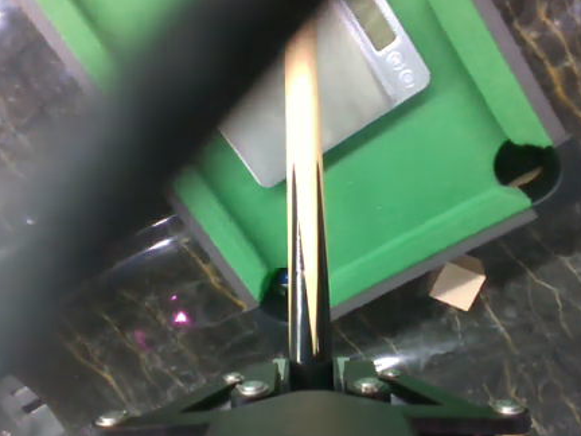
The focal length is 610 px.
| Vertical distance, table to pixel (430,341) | 0.0 cm |
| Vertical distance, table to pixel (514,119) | 6.6 cm |
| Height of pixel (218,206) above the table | 6.6 cm |
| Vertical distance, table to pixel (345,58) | 6.7 cm |
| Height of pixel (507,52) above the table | 6.8 cm |
